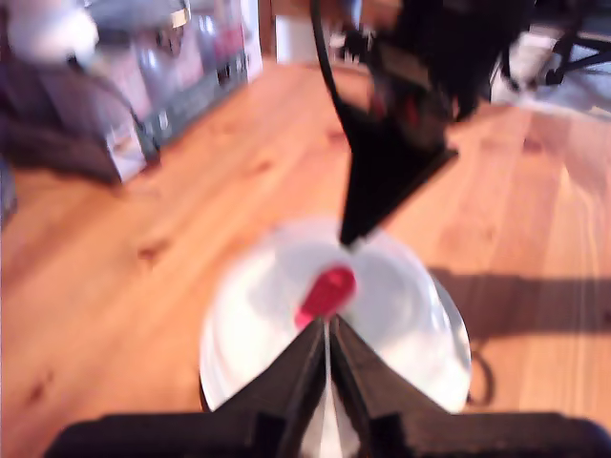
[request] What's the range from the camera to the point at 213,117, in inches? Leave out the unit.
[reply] 23.5
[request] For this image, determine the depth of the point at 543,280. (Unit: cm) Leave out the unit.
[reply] 38.4
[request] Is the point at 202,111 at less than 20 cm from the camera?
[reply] no
